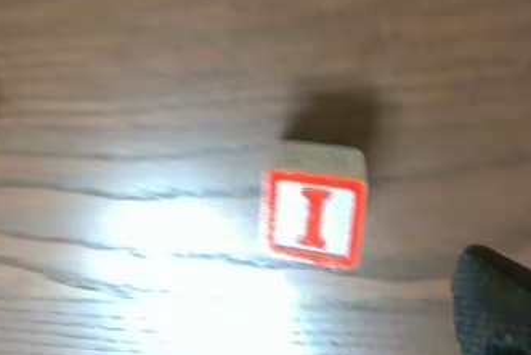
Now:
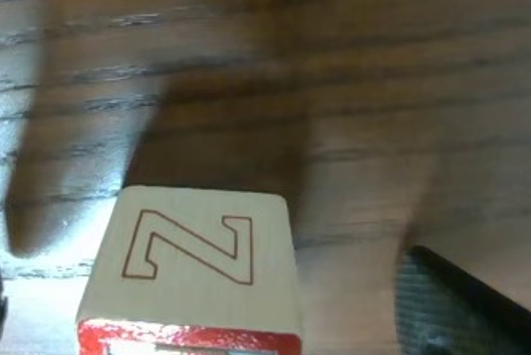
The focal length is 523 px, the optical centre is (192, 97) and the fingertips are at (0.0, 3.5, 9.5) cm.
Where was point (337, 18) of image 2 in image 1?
[388, 58]
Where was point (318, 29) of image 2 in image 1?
[379, 63]
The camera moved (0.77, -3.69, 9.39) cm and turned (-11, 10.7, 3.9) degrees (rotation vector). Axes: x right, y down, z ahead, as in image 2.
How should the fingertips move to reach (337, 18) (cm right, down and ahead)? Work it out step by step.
In image 1: (388, 58)
Lens distortion: small
With the camera's turn undone = (388, 58) rotated by (11, -10.7, -3.9) degrees = (281, -51)
Shift in y = -51 − 18 = -69 px
Pixels from centre = -51 − 97 = -148 px
Depth = (focal length × move down − pixels from centre × move ahead) / shift = (523 × (-3.69) − (-148) × 9.39) / (-69) = (-1929.87 − (-1389.72)) / (-69) = -540.15 / (-69) = 7.8 cm
Right of the camera = (x − centre x) × depth / focal length = (337 − 192) × 7.8 / 523 = 2.2 cm
Down from the camera = (y − centre y) × depth / focal length = (18 − 97) × 7.8 / 523 = -1.2 cm
Offset = (right, down, depth) − fingertips = (2.2, -1.2, 7.8) − (0.0, 3.5, 9.5) = (2.2, -4.7, -1.7) cm
If I closed now, would that point be between the fingertips? no
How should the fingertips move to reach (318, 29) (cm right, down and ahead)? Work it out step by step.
In image 1: (379, 63)
Lens distortion: small
With the camera's turn undone = (379, 63) rotated by (11, -10.7, -3.9) degrees = (273, -46)
Shift in y = -46 − 29 = -75 px
Pixels from centre = -46 − 97 = -143 px
Depth = (focal length × move down − pixels from centre × move ahead) / shift = (523 × (-3.69) − (-143) × 9.39) / (-75) = (-1929.87 − (-1342.77)) / (-75) = -587.1 / (-75) = 7.8 cm
Right of the camera = (x − centre x) × depth / focal length = (318 − 192) × 7.8 / 523 = 1.9 cm
Down from the camera = (y − centre y) × depth / focal length = (29 − 97) × 7.8 / 523 = -1.0 cm
Offset = (right, down, depth) − fingertips = (1.9, -1.0, 7.8) − (0.0, 3.5, 9.5) = (1.9, -4.5, -1.7) cm
If I closed now, would that point be between the fingertips? no
